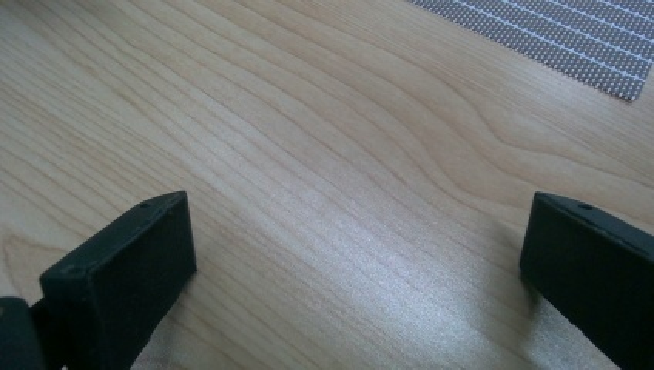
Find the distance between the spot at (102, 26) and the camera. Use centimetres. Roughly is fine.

approximately 14 cm

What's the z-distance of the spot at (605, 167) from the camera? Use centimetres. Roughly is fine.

approximately 11 cm

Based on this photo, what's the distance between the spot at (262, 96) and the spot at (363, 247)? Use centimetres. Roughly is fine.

approximately 7 cm

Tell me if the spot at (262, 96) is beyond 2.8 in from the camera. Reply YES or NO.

YES

